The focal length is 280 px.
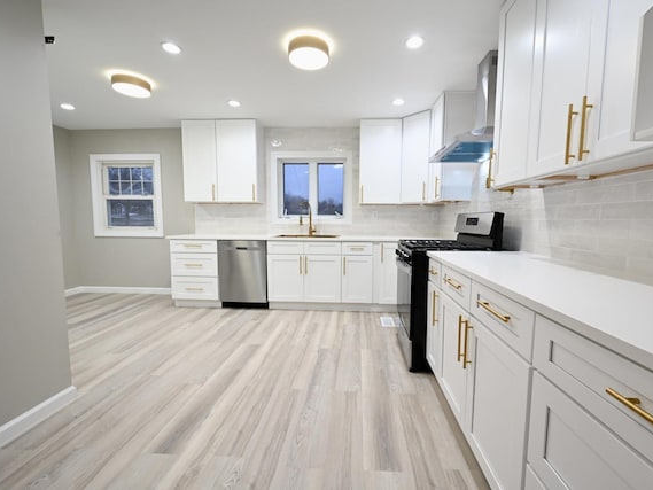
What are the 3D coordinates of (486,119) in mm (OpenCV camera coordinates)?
(1242, -969, 2080)

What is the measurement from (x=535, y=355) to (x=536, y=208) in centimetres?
133

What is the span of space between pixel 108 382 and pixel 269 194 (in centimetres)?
279

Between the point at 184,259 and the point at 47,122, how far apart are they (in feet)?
7.30

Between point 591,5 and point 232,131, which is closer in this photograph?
point 591,5

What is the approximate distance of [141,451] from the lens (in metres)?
1.45

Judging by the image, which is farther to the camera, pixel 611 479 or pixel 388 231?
pixel 388 231

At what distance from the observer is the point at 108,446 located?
1493 mm

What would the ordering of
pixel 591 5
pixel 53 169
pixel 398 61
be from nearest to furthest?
pixel 591 5 → pixel 53 169 → pixel 398 61

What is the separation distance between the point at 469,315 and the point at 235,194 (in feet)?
11.0

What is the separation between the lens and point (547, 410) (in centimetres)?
75

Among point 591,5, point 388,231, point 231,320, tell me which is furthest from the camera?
point 388,231

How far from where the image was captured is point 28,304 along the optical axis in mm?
1673

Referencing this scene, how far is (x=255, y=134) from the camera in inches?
147

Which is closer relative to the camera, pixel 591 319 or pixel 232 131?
pixel 591 319

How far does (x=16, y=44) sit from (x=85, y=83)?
1.51m

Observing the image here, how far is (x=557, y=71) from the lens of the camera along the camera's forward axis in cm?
116

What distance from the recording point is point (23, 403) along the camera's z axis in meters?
1.64

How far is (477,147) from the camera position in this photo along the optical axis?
2.07 meters

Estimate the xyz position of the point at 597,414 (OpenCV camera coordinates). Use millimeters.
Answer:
(613, 383, 591)

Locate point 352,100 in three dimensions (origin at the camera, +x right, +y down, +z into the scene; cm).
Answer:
(30, -157, 301)

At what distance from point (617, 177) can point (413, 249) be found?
1.16 meters

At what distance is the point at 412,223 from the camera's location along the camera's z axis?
3889mm
